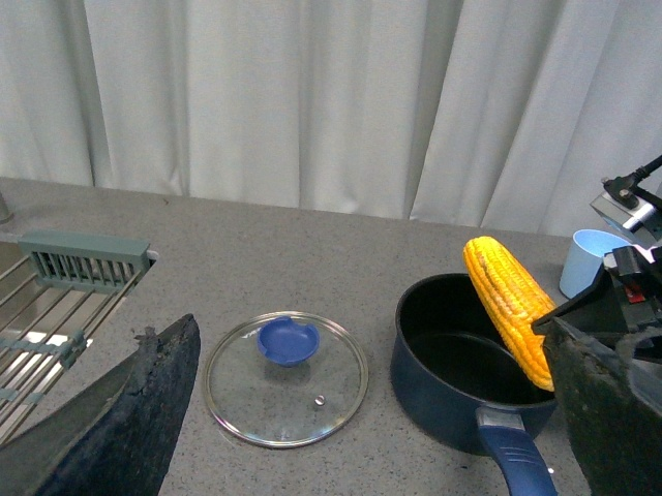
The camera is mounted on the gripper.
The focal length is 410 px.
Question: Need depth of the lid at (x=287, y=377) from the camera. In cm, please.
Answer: 42.6

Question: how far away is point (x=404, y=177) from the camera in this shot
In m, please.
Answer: 0.680

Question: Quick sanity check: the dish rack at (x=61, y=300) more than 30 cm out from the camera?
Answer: yes

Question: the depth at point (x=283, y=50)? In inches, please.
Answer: 23.4

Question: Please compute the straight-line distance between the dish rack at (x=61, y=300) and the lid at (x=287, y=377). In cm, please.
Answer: 41.2

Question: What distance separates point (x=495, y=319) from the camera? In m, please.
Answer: 0.354

